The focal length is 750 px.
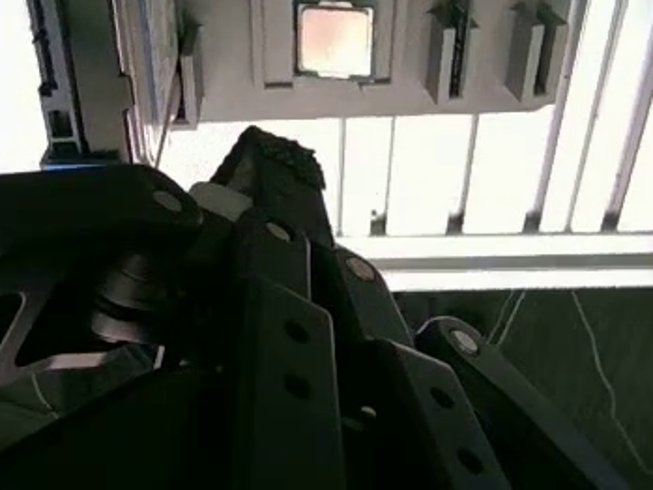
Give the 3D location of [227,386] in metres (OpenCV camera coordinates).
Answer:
(-0.011, 0.016, 0.084)

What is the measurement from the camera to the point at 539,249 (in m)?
0.414

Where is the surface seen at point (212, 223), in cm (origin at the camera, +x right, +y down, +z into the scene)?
(-1.9, -0.4, 12.0)

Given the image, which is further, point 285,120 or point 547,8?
point 285,120

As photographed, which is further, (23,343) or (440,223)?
(440,223)

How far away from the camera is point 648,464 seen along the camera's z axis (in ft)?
5.785

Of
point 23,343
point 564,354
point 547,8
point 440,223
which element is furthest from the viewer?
point 564,354

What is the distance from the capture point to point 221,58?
32.8cm

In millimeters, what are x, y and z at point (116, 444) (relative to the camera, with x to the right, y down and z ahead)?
(-21, 20, 73)

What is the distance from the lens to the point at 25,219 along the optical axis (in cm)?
8.9

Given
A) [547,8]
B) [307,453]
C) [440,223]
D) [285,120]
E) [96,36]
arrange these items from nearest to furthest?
[307,453] → [96,36] → [547,8] → [285,120] → [440,223]

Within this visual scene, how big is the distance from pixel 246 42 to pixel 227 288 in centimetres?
24.2

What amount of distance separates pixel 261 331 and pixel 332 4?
250mm

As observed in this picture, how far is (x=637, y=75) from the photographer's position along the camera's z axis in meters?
0.363

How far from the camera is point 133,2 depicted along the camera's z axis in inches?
7.42

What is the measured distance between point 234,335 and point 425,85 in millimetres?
270

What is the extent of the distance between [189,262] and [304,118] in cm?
25.0

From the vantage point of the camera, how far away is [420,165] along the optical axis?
38.0 cm

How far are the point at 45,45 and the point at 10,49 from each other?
0.575 feet

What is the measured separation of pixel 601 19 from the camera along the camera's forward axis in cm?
34.6

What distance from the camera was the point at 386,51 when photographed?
1.073 ft

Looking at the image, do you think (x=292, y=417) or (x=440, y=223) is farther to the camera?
(x=440, y=223)

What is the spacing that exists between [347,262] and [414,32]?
0.224m
